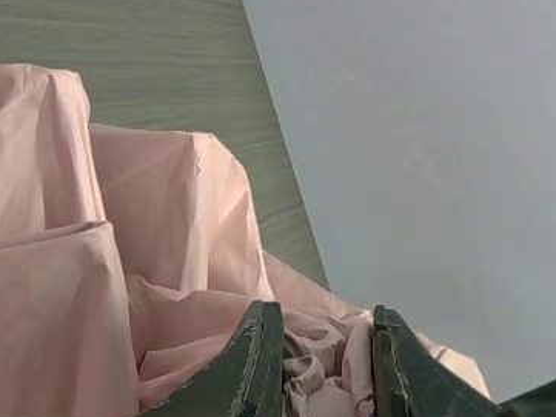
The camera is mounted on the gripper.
**I'd like the distance from the camera to point (6, 130).**
Approximately 9.0 inches.

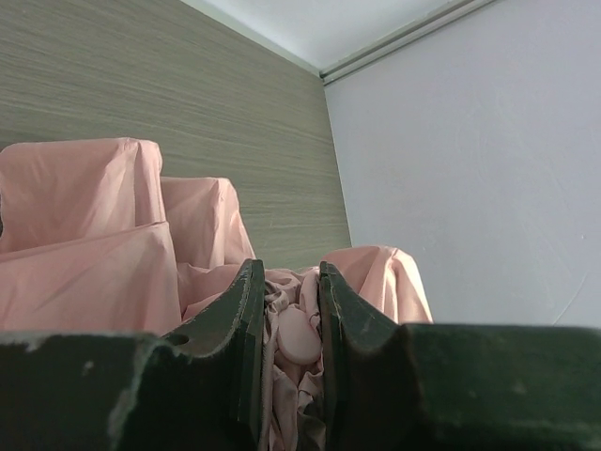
**I'd like the distance from the camera to point (267, 169).**
Approximately 23.2 inches.

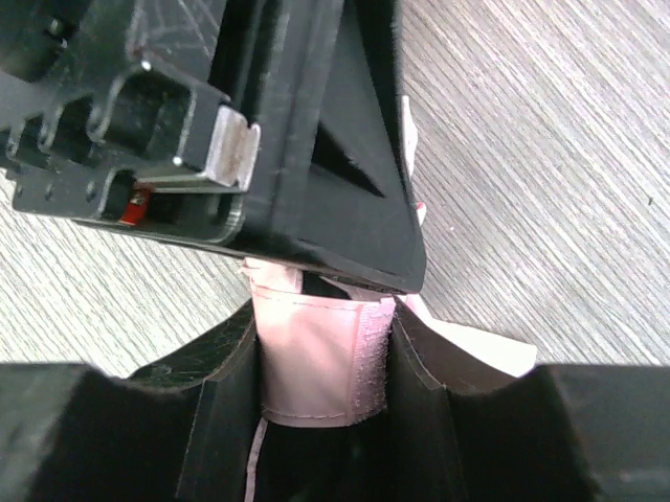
**I'd like the distance from the camera to point (641, 214).**
Approximately 6.5 inches.

